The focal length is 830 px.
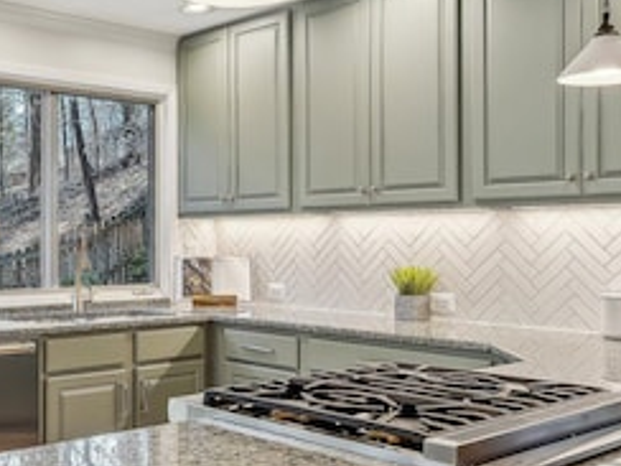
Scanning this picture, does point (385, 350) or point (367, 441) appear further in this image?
point (385, 350)

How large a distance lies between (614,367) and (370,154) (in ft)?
5.44

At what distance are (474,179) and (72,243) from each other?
2091 mm

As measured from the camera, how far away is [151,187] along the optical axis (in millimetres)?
4779

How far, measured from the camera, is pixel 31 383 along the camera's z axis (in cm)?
335

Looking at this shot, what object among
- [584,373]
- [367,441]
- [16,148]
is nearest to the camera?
[367,441]

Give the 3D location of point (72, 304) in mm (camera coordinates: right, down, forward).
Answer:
(-1262, 380, 4226)

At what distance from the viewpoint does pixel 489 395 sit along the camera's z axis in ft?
5.69

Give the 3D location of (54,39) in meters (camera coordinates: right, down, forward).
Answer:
(-1.35, -1.03, 4.20)

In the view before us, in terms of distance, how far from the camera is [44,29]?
13.6 ft

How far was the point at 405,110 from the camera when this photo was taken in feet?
12.5

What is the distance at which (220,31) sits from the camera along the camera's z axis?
459 cm

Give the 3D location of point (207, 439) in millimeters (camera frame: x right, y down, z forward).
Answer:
(-190, 375, 1490)

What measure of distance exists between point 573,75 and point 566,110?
0.93 metres

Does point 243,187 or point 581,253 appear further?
point 243,187

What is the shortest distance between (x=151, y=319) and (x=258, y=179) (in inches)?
38.3

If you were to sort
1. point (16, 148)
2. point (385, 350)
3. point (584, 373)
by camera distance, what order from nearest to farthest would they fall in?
point (584, 373), point (385, 350), point (16, 148)

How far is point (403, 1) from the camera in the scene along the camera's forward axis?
3.83 metres

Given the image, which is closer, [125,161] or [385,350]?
[385,350]

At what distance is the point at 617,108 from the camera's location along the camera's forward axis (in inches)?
127

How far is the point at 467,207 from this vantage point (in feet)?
12.0

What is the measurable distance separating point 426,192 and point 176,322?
1284mm

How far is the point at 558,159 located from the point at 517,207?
28cm
